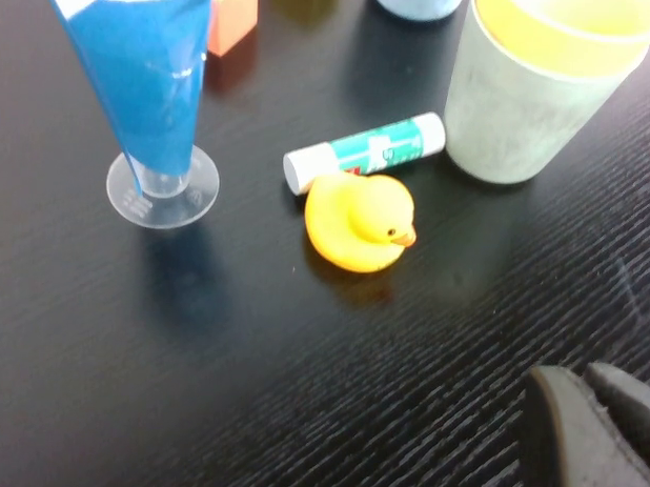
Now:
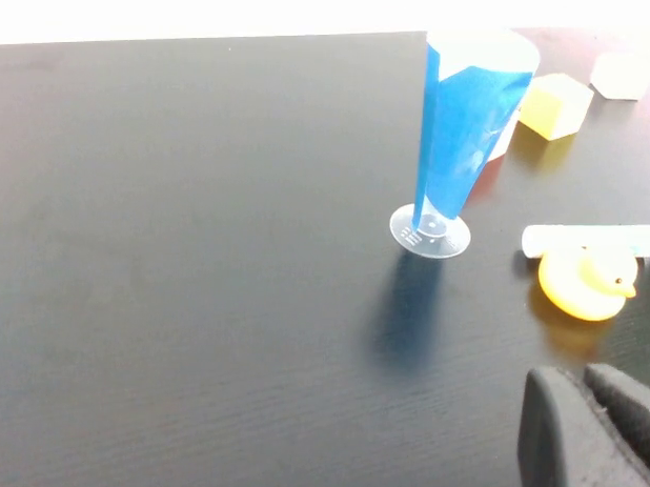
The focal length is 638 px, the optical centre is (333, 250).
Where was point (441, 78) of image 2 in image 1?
[67, 17]
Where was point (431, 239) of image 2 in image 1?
[167, 200]
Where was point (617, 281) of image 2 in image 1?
[391, 232]
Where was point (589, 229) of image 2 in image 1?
[361, 143]
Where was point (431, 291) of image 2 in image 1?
[172, 285]
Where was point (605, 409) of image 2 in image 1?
on the gripper
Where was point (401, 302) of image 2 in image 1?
[131, 315]
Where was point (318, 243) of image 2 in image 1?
[1, 249]
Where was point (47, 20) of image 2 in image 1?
out of view
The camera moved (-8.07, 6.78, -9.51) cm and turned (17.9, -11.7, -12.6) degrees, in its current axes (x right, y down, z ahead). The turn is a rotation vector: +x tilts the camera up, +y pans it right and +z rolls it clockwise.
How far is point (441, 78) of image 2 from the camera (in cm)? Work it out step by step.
In image 1: (67, 17)
Lens distortion: small
With the camera's turn undone = (67, 17) rotated by (-17.9, 11.7, 12.6) degrees = (251, 199)
Disparity in x = 251 - 441 = -190 px
Pixels from centre = 251 - 333 = -82 px
Depth = (focal length × move right - pixels from centre × move ahead) / disparity = (638 × (-8.07) - (-82) × (-9.51)) / (-190) = (-5148.66 - 779.82) / (-190) = -5928.48 / (-190) = 31.2 cm
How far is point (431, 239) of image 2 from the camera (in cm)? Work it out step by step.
In image 1: (167, 200)
Lens distortion: small
With the camera's turn undone = (167, 200) rotated by (-17.9, 11.7, 12.6) degrees = (292, 379)
Disparity in y = 379 - 239 = 140 px
Pixels from centre = 379 - 250 = 129 px
Depth = (focal length × move down - pixels from centre × move ahead) / disparity = (638 × 6.78 - 129 × (-9.51)) / 140 = (4325.64 - (-1226.79)) / 140 = 5552.43 / 140 = 39.7 cm
